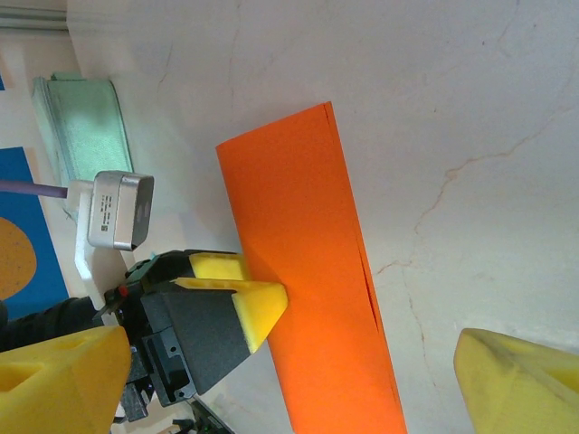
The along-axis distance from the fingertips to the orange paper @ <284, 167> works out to 13.4 cm.
